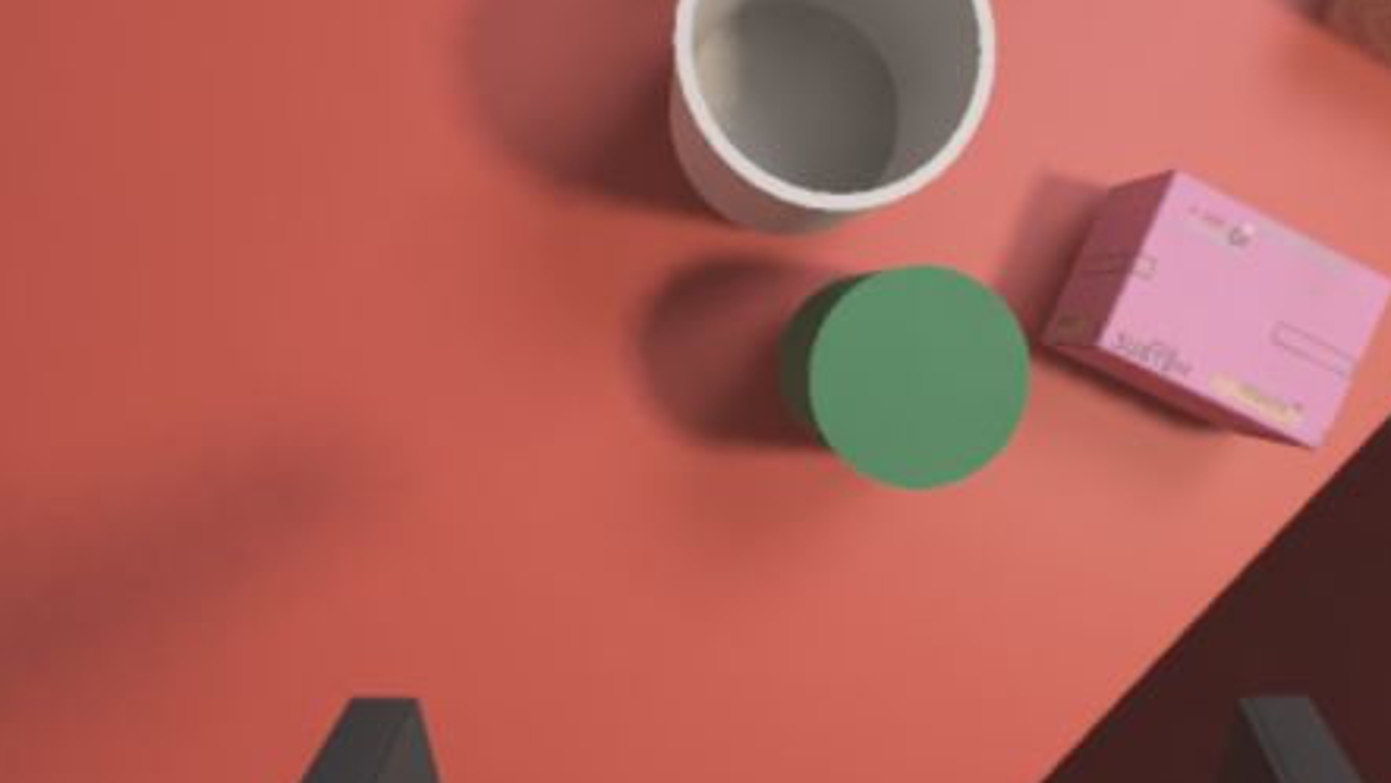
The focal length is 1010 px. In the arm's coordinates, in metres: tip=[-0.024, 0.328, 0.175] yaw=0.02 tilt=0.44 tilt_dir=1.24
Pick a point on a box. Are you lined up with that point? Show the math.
Box: pixel (1219, 309)
Going straight down, the gripper lands at: (721, 482)
Gap right in the image ≈ 0.128 m
Gap up in the image ≈ 0.048 m
Image right, in the arm's axes = (cos(yaw), sin(yaw)) = (cos(0.02), sin(0.02)) = (1.000, 0.020)
Image up, in the arm's axes = (-sin(yaw), cos(yaw)) = (-0.020, 1.000)
Move = gap right × image right + gap up × image up = 0.128 × (1.000, 0.020) + 0.048 × (-0.020, 1.000) = (0.127, 0.051) m
Target = tip + move = (-0.024, 0.328) + (0.127, 0.051) = (0.103, 0.379) m
Length of the move = √(0.127² + 0.051²) = 0.137 m
Lined up (within 0.02 m)? 0.137 ≥ 0.02, so no
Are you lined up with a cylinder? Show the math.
Cylinder: pixel (907, 372)
Going straight down, the gripper lands at: (721, 482)
Gap right in the image ≈ 0.039 m
Gap up in the image ≈ 0.034 m
Image right, in the arm's axes = (cos(yaw), sin(yaw)) = (cos(0.02), sin(0.02)) = (1.000, 0.020)
Image up, in the arm's axes = (-sin(yaw), cos(yaw)) = (-0.020, 1.000)
Move = gap right × image right + gap up × image up = 0.039 × (1.000, 0.020) + 0.034 × (-0.020, 1.000) = (0.038, 0.035) m
Target = tip + move = (-0.024, 0.328) + (0.038, 0.035) = (0.014, 0.363) m
Length of the move = √(0.038² + 0.035²) = 0.052 m
Lined up (within 0.02 m)? 0.052 ≥ 0.02, so no
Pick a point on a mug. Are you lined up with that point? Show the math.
Mug: pixel (826, 42)
Going straight down, the gripper lands at: (721, 482)
Gap right in the image ≈ 0.029 m
Gap up in the image ≈ 0.122 m
Image right, in the arm's axes = (cos(yaw), sin(yaw)) = (cos(0.02), sin(0.02)) = (1.000, 0.020)
Image up, in the arm's axes = (-sin(yaw), cos(yaw)) = (-0.020, 1.000)
Move = gap right × image right + gap up × image up = 0.029 × (1.000, 0.020) + 0.122 × (-0.020, 1.000) = (0.027, 0.123) m
Target = tip + move = (-0.024, 0.328) + (0.027, 0.123) = (0.003, 0.451) m
Length of the move = √(0.027² + 0.123²) = 0.126 m
Lined up (within 0.02 m)? 0.126 ≥ 0.02, so no
